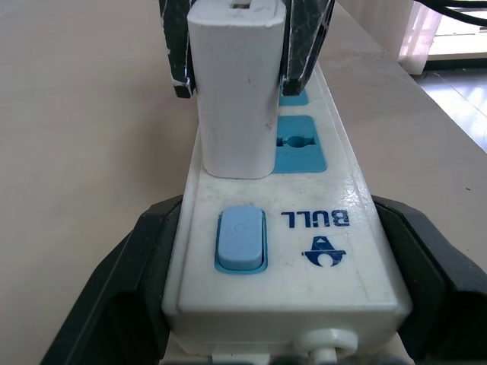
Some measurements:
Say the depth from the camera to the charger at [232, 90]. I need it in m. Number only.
0.076
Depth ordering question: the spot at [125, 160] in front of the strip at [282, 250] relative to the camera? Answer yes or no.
no
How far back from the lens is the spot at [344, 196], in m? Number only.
0.089
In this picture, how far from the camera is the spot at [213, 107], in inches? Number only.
3.1
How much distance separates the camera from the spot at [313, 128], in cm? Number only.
11.4
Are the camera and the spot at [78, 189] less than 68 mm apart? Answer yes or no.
no
